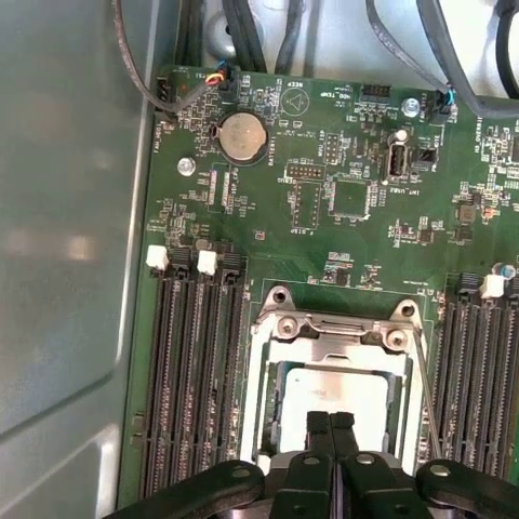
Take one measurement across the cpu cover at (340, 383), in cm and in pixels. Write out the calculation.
Physical span: about 7.7 cm
Endpoints: (246, 375), (423, 391)
Apparent span = sqrt((423 - 246)^2 + (391 - 375)^2) = 178 px
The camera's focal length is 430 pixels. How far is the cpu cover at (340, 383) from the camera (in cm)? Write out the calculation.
Distance = focal length * physical span / apparent span = 430 * 7.7 / 178 = 18.6 cm
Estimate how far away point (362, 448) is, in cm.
17.9
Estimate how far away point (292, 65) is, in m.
0.202
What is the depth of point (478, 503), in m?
0.095
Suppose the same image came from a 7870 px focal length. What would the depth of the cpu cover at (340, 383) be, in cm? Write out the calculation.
Distance = focal length * physical span / apparent span = 7870 * 7.7 / 178 = 340.4 cm
